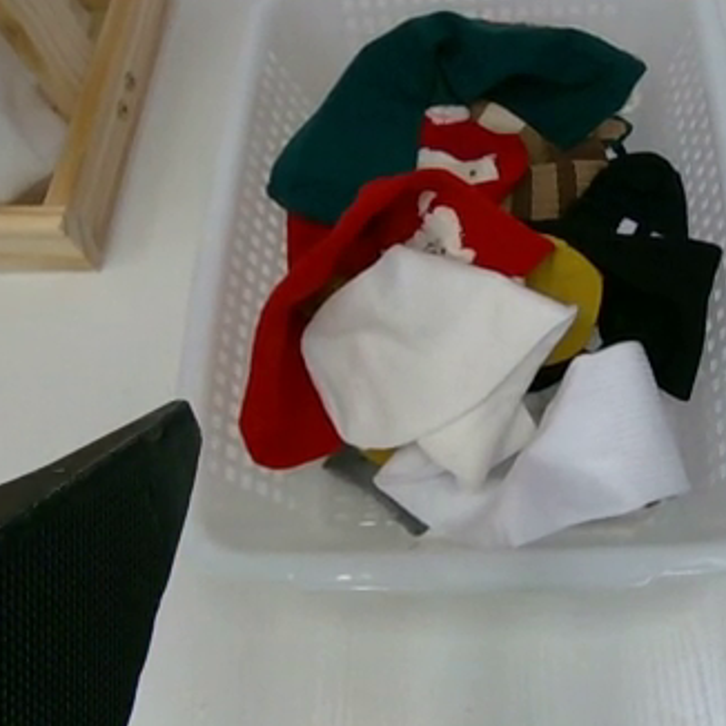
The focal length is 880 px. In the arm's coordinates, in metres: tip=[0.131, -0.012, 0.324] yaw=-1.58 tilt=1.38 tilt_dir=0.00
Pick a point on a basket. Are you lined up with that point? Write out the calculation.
Basket: pixel (297, 526)
Spot straight below the gripper: (519, 651)
Error right in the image ~ -0.110 m
Error up in the image ~ 0.057 m
Image right, in the arm's axes = (cos(yaw), sin(yaw)) = (cos(-1.58), sin(-1.58)) = (-0.009, -1.000)
Image up, in the arm's axes = (-sin(yaw), cos(yaw)) = (1.000, -0.009)
Move = error right * image right + error up * image up = -0.110 * (-0.009, -1.000) + 0.057 * (1.000, -0.009) = (0.058, 0.109) m
Goal = tip + move = (0.131, -0.012) + (0.058, 0.109) = (0.189, 0.097) m
Distance to move = sqrt(0.058**2 + 0.109**2) = 0.123 m
Lined up (within 0.02 m)? 0.123 >= 0.02, so no
